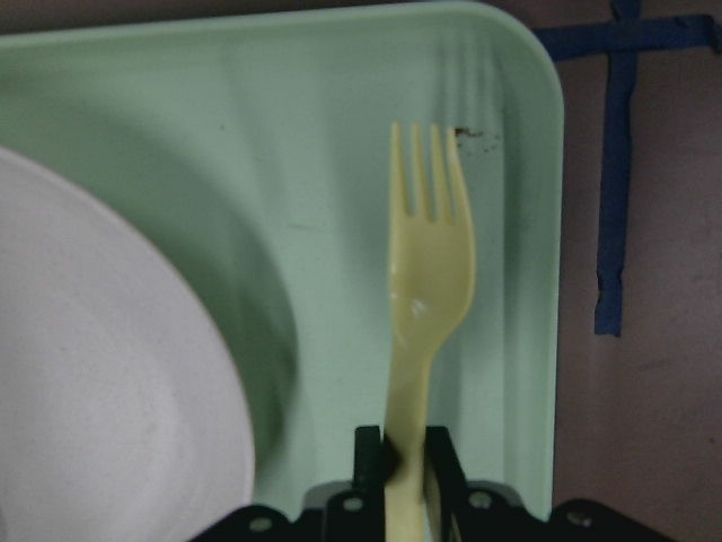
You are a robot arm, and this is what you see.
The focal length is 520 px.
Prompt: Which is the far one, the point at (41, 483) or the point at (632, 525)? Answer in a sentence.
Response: The point at (41, 483) is the more distant one.

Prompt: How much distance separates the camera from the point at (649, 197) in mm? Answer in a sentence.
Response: The camera is 181 mm from the point at (649, 197).

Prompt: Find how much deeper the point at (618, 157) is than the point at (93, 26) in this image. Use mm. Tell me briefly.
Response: 24 mm behind.

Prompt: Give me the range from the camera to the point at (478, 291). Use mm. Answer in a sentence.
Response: It's about 185 mm away.

